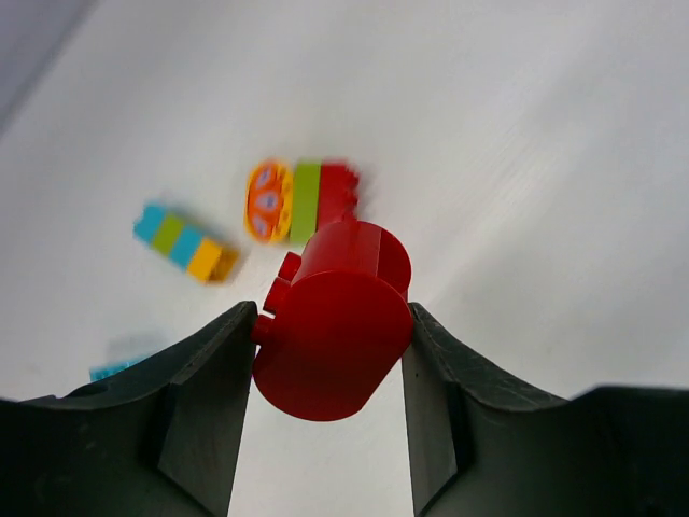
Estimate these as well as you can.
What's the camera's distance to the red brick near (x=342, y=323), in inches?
4.6 inches
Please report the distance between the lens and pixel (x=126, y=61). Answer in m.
0.384 metres
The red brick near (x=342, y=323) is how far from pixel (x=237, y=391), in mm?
37 millimetres
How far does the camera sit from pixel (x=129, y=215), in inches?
14.7 inches
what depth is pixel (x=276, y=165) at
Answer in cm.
31.4 centimetres
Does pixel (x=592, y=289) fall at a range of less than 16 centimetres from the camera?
no
